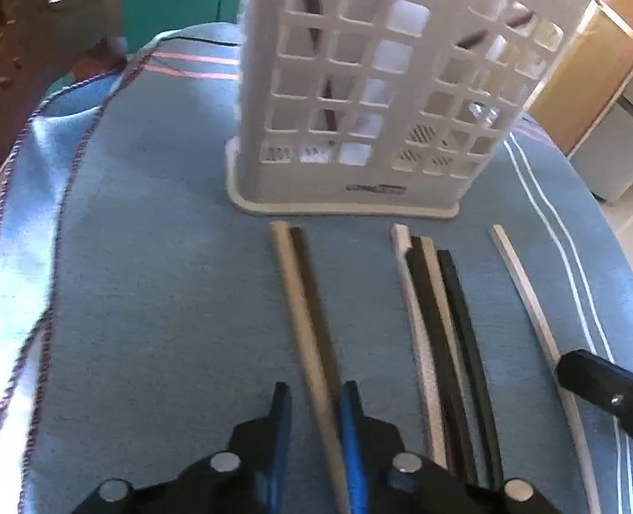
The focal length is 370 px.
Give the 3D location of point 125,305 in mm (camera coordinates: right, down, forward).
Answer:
(-70, 16, 120)

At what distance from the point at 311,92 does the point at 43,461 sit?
15.5cm

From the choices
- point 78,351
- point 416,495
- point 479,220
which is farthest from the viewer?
point 479,220

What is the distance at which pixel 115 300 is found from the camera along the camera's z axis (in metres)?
0.119

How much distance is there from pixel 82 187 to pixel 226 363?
0.346 ft

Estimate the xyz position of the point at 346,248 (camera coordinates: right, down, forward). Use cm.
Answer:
(1.4, -0.4, 16.6)

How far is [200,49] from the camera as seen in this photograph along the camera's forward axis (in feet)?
0.716

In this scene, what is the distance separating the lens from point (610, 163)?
1165 mm

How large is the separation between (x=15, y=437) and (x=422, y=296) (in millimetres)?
172

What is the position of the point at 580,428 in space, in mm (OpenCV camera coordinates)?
(133, 80, 131)

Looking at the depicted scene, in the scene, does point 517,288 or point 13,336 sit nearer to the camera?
point 13,336

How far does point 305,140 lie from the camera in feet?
0.465

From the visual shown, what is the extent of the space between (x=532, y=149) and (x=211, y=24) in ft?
0.920

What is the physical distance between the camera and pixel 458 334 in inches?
6.10

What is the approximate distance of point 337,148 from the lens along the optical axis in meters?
0.148

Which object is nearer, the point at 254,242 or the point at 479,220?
the point at 254,242

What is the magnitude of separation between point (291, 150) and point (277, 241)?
0.040 meters

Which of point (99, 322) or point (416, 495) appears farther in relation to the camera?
point (99, 322)

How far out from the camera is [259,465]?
0.238ft

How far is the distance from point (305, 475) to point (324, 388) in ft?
0.106

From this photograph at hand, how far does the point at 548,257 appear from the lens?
0.198m

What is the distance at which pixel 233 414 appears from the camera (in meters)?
0.111

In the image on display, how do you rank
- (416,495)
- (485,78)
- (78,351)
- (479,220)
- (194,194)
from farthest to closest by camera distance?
(479,220), (194,194), (485,78), (78,351), (416,495)
